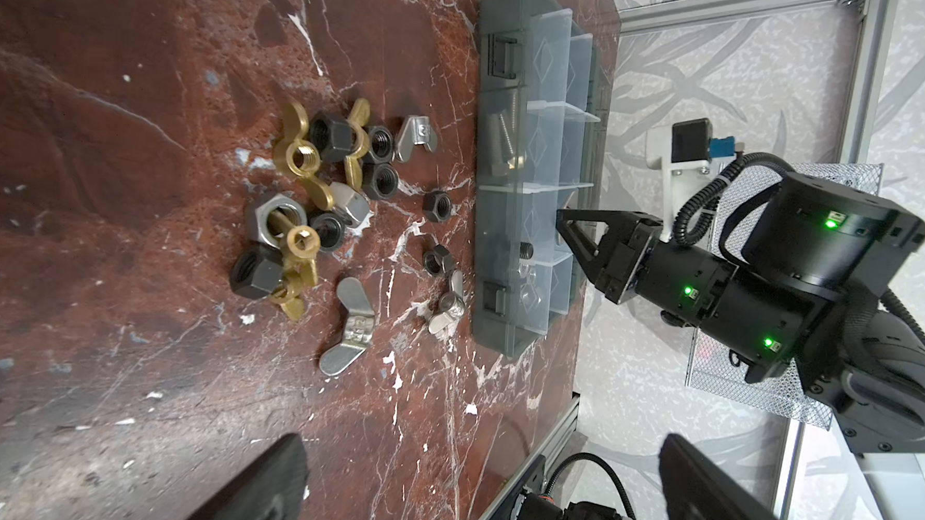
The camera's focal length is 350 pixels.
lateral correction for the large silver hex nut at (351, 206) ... Left
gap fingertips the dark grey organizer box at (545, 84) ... 31.4 centimeters
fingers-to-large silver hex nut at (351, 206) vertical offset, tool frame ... Up: 2.7 centimeters
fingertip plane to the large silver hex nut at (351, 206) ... 11.4 centimeters
